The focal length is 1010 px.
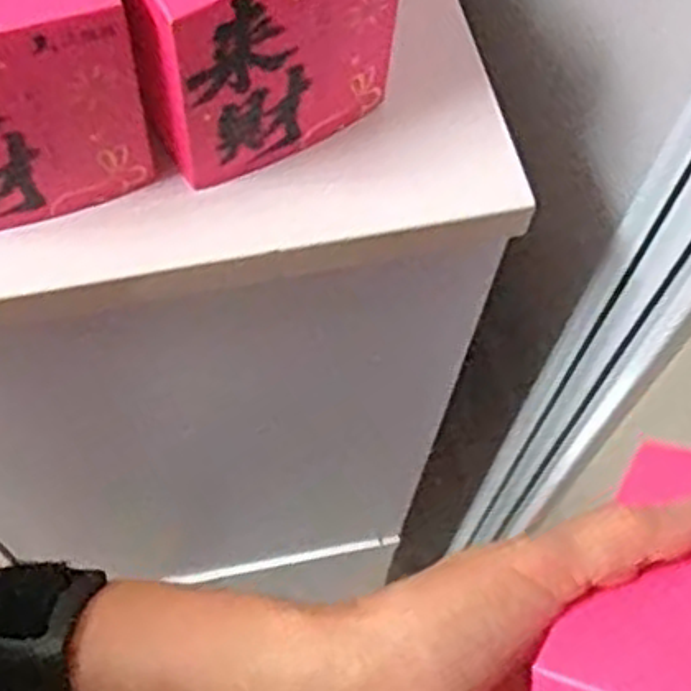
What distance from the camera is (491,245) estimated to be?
49.2cm

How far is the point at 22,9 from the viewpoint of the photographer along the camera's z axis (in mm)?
349

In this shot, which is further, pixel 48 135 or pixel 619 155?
pixel 619 155

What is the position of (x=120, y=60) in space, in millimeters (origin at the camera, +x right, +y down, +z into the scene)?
(-85, -108, 374)

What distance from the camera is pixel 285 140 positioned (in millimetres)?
447

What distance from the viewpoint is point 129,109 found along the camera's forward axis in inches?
15.73

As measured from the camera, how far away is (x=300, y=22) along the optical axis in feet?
1.265

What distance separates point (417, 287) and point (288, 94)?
136mm

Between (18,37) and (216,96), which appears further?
(216,96)

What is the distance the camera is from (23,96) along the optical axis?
370 mm

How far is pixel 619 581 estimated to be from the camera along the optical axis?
280 mm

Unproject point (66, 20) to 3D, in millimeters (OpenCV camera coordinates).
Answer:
(-100, -116, 350)

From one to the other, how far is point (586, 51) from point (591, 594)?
14.40 inches

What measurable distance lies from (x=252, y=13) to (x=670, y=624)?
24.9cm

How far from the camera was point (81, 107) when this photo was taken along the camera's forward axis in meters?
0.388

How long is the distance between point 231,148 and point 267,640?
0.234m

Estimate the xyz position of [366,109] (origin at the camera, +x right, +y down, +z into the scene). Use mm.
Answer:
(9, -110, 465)

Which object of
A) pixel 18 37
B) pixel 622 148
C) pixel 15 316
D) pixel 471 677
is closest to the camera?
pixel 471 677

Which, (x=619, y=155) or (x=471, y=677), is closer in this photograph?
(x=471, y=677)

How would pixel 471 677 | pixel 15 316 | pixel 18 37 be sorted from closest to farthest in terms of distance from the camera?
pixel 471 677, pixel 18 37, pixel 15 316

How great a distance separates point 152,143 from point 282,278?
8.7cm

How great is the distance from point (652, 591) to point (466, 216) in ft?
0.707

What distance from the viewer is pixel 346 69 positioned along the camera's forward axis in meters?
0.430
